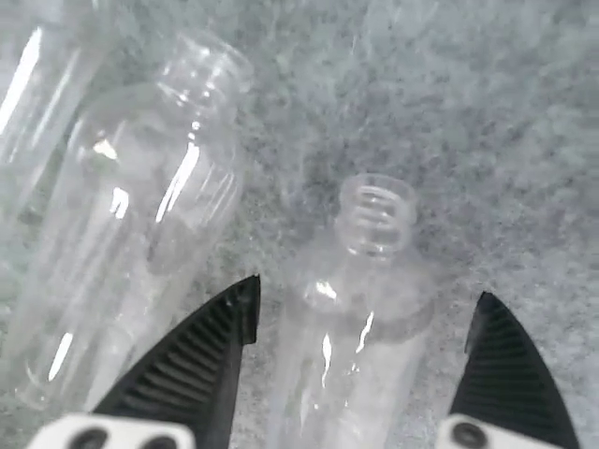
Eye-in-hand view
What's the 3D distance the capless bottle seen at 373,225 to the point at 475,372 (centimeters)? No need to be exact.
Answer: 5
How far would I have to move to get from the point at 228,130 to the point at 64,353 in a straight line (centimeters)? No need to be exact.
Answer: 12
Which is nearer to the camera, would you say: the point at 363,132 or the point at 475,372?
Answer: point at 475,372
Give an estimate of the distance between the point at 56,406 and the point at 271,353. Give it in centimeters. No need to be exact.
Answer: 11
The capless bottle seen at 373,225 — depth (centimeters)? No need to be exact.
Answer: 13
